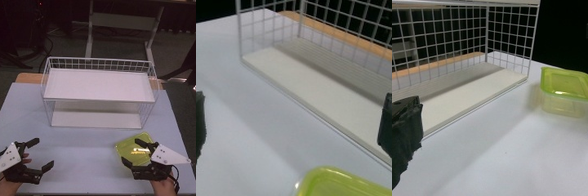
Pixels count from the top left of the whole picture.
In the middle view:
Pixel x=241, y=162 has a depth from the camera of 0.262m.
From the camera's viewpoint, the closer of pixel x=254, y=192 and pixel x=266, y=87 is pixel x=254, y=192.
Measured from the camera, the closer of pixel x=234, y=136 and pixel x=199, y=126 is pixel x=199, y=126.
